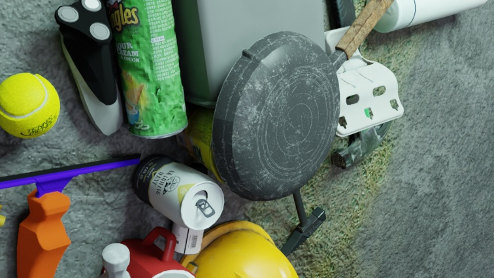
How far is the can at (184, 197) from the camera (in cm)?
70.3
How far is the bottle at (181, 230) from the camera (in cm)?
77.3
